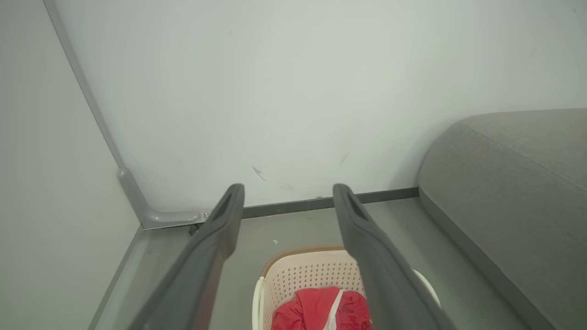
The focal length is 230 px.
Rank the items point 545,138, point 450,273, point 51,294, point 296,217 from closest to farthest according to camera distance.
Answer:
point 51,294
point 545,138
point 450,273
point 296,217

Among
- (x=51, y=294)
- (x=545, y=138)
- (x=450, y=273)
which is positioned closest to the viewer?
(x=51, y=294)

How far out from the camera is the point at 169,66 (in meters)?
0.48

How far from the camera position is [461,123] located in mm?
574

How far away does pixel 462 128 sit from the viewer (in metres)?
0.56

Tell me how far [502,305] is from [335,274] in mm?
406

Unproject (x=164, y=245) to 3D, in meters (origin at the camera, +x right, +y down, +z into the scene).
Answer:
(-0.378, 0.254, 0.663)

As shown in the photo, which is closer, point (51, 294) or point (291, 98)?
point (51, 294)

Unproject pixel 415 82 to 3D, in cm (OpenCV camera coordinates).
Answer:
(31.9, -20.1, 58.0)

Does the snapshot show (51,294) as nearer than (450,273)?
Yes

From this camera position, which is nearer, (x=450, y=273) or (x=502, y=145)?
(x=502, y=145)

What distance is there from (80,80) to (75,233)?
1.004ft

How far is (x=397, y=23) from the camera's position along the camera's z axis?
0.50 metres

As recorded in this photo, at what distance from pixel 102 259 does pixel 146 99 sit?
361 millimetres

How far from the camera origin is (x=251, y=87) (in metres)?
0.53

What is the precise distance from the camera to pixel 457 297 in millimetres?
524

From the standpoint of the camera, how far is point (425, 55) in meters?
0.54

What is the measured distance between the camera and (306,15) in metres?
0.47

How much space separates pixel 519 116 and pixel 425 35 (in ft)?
0.98

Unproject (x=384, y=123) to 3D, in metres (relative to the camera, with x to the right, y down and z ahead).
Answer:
(0.259, -0.105, 0.637)

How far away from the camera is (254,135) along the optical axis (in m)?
0.60

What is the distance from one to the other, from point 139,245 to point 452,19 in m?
1.02

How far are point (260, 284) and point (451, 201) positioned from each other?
513 mm
